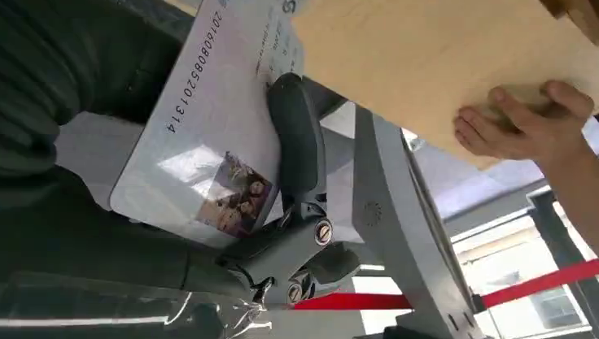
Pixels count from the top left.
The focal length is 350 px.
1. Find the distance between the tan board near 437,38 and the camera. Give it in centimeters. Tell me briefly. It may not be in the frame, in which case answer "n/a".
28.5cm, roughly.
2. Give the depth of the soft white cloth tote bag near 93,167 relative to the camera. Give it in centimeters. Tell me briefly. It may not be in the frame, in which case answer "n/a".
n/a
